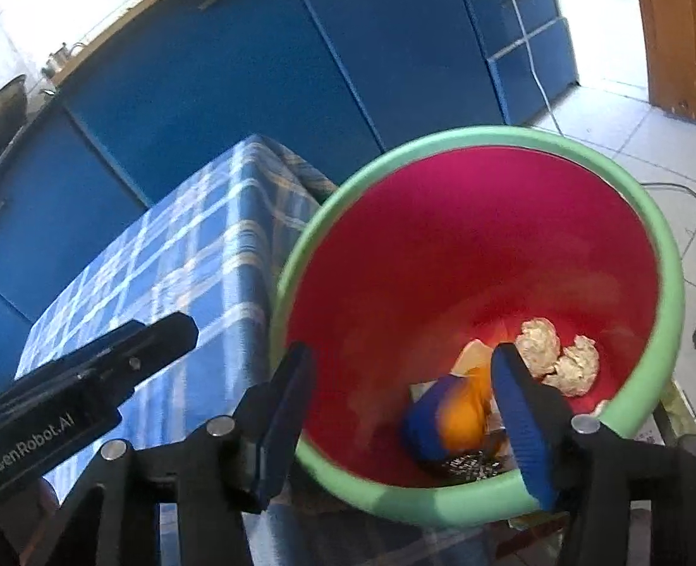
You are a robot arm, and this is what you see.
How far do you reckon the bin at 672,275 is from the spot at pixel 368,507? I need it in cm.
16.0 cm.
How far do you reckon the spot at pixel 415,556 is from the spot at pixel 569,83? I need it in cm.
136.4 cm.
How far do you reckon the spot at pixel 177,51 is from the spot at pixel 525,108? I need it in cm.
95.2 cm.
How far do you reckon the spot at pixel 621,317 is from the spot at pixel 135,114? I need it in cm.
74.9 cm.
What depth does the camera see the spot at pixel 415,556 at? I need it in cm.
19.8 cm.
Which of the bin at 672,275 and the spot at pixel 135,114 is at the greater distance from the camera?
The spot at pixel 135,114.
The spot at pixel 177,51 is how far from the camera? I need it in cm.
54.6 cm.
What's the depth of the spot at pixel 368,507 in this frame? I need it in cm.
14.1 cm.
